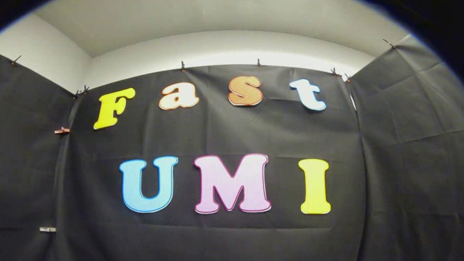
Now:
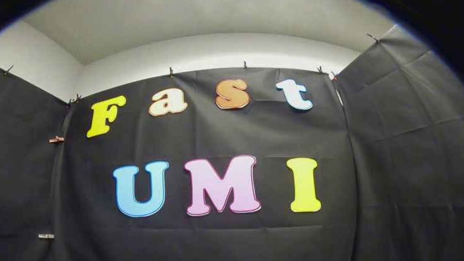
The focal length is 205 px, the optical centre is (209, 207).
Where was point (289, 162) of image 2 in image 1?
[301, 163]
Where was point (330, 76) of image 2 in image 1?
[343, 78]
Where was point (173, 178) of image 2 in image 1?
[182, 174]
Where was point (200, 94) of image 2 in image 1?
[212, 89]
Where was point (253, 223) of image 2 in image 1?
[262, 223]
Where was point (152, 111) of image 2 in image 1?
[162, 105]
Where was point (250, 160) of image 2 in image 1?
[262, 158]
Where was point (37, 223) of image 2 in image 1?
[39, 216]
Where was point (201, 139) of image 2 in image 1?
[212, 135]
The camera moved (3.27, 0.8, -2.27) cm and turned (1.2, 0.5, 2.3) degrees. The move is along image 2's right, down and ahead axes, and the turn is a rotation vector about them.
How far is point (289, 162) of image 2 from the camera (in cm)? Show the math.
Same point in image 1: (301, 163)
Lens distortion: too large to triangulate
Depth ≈ 94.5 cm
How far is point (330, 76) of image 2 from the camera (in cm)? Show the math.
Same point in image 1: (343, 78)
Lens distortion: too large to triangulate
Depth ≈ 97.0 cm
